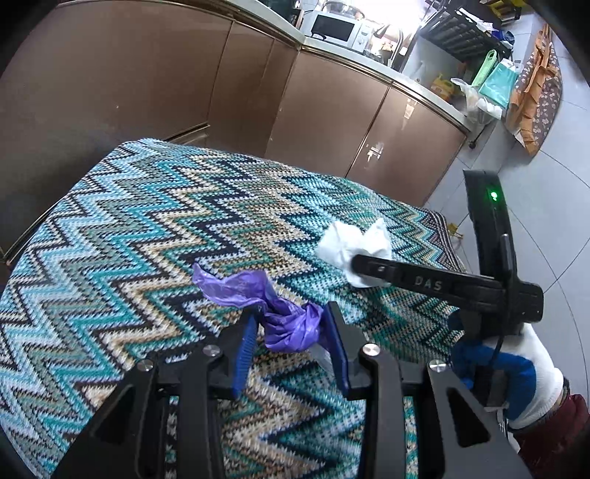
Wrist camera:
### Measure the point at [285, 438] to the point at [333, 170], straight line. (in cm)
115.4 centimeters

### Which of the point at [333, 170] and the point at [285, 438] is at the front, depth-wise?
the point at [285, 438]

### Depth reading at the point at [208, 325] (cm)?
14.6 centimeters

### Distance from the point at [208, 325] to the point at [234, 269] (cm)?
5.6 centimeters

### Along the optical axis, what's the offset from the point at [209, 293] to the point at [234, 269] (cm)?
7.3 centimeters

### Give me the depth of the point at [304, 259]. (in cm)
22.0 centimeters

